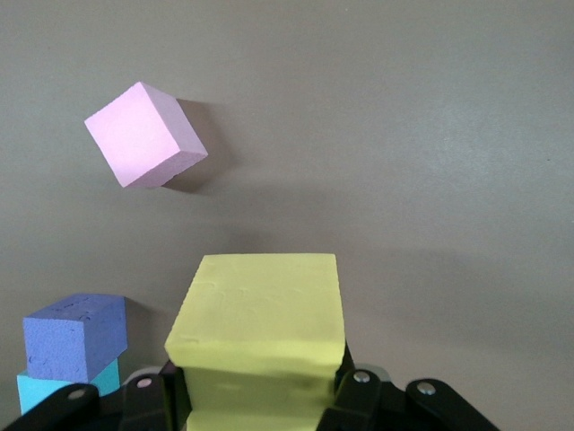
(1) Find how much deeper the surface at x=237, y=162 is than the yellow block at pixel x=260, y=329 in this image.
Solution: Roughly 20.0 cm
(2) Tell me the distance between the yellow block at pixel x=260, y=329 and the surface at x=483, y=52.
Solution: Roughly 29.0 cm
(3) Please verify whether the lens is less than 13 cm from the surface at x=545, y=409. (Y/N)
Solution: N
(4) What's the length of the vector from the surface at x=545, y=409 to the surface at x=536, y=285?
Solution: Roughly 11.4 cm
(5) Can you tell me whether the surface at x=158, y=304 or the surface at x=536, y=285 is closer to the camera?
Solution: The surface at x=536, y=285
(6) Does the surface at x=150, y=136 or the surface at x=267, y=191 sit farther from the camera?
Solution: The surface at x=267, y=191
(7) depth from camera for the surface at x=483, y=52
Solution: Roughly 28.1 cm
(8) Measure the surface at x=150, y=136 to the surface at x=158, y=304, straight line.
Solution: Roughly 17.7 cm
